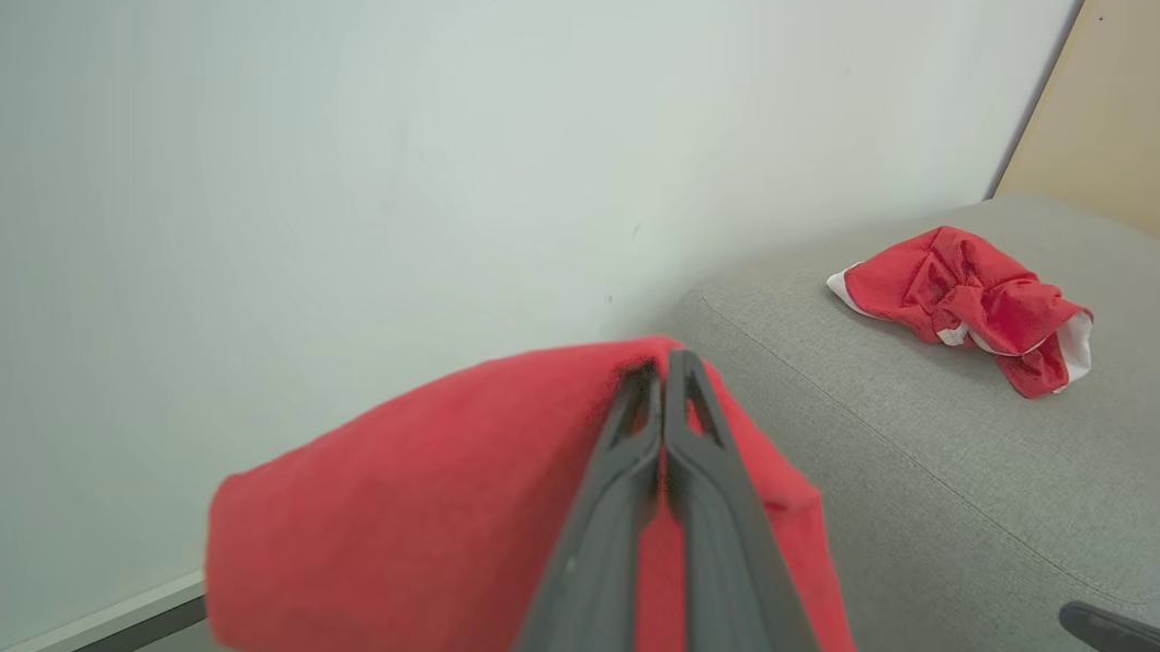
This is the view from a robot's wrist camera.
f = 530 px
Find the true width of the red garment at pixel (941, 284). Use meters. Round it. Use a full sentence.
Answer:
The estimated width of the red garment at pixel (941, 284) is 0.11 m.
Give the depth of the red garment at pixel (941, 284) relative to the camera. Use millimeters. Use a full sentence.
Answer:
The distance between the lens and the red garment at pixel (941, 284) is 546 mm.
